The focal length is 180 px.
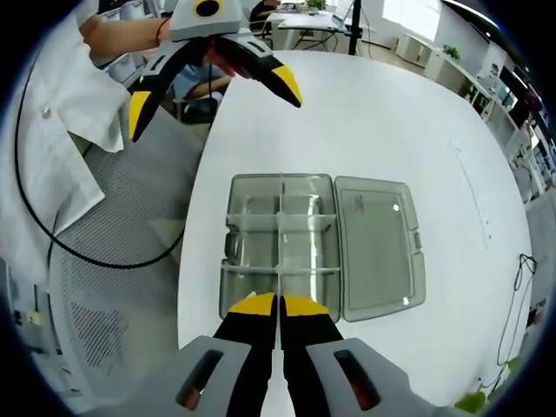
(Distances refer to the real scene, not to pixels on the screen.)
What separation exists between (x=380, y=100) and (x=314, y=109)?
19.1 cm

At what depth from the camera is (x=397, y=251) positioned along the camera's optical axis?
0.185 meters

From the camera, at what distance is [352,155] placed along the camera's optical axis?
0.267 metres

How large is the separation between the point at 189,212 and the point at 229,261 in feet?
0.369

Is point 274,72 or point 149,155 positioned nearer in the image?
point 274,72

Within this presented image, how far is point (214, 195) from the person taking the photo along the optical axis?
0.250 m

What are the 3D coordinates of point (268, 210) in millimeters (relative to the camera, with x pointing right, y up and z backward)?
(-14, 3, -235)

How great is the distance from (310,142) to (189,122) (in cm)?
93.4

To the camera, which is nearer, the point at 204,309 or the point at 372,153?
the point at 204,309

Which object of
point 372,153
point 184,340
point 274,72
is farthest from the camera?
point 372,153

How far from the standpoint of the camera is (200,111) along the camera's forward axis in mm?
854

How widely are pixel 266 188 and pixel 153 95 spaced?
166 mm

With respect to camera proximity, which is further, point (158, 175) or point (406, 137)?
point (406, 137)

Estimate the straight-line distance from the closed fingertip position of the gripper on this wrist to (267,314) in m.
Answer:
0.046

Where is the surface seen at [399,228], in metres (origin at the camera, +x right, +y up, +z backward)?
(0.151, -0.019, -0.194)

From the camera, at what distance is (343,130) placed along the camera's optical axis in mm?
289

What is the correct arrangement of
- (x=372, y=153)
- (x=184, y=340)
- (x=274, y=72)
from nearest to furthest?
1. (x=274, y=72)
2. (x=184, y=340)
3. (x=372, y=153)

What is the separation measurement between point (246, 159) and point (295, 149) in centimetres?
7.8

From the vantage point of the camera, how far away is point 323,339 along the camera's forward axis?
61mm

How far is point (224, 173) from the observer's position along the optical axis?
264 mm

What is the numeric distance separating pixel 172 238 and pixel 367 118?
0.404m

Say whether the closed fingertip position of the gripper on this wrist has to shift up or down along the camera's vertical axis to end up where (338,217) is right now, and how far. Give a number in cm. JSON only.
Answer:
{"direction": "up", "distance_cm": 5.7}

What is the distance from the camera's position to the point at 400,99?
1.122 feet

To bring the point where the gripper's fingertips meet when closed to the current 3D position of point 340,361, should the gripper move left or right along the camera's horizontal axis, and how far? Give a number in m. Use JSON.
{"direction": "right", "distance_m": 0.020}

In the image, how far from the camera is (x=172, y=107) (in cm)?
75.0

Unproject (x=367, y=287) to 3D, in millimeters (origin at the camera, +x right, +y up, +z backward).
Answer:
(96, -81, -170)

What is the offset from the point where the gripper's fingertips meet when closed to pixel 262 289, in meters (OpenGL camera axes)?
(-0.022, -0.026, -0.072)
